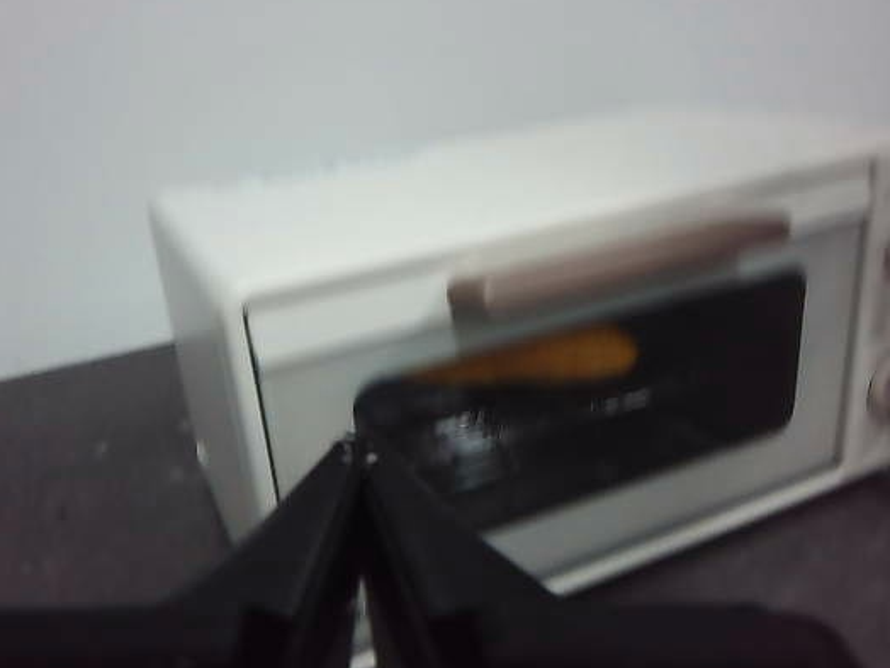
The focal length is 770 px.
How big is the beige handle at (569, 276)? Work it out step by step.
True size: about 13.5 cm
Edge pixels: (450, 305), (787, 226)
Size in the image = sqrt((787 - 450)^2 + (305 - 226)^2) = 346 px
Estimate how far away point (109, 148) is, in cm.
70.8
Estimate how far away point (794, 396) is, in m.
0.374
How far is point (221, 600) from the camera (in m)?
0.079
